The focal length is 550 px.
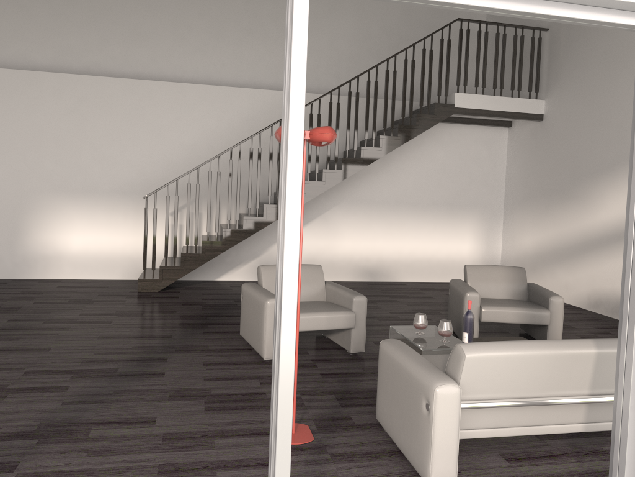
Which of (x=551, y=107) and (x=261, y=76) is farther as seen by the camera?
(x=261, y=76)

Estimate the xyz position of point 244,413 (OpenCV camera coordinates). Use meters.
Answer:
(-0.46, 1.25, 3.49)

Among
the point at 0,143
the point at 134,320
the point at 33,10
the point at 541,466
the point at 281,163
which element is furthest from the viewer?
the point at 33,10

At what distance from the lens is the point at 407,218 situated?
361 inches

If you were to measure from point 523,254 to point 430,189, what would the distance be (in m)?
1.83

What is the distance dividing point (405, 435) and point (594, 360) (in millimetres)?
1038

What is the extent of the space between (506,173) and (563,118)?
1.64 m

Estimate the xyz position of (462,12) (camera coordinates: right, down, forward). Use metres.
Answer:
(2.71, -3.81, 10.27)

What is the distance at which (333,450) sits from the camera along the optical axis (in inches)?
120

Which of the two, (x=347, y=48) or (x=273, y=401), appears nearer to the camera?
(x=273, y=401)

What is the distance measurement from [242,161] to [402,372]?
6.07 meters

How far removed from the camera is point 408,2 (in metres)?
2.12

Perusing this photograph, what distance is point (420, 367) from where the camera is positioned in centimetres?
285

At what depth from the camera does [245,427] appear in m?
3.29

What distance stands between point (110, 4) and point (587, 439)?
896 centimetres

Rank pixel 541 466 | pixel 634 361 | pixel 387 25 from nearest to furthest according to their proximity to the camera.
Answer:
1. pixel 634 361
2. pixel 541 466
3. pixel 387 25

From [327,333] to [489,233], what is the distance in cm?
515

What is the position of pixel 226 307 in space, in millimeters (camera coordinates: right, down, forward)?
(-1107, 1087, 6653)

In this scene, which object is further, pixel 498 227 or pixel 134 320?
pixel 498 227

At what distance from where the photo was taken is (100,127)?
811 centimetres

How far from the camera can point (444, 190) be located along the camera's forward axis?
9293 mm

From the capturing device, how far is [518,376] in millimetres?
2739

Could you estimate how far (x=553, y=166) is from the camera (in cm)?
824
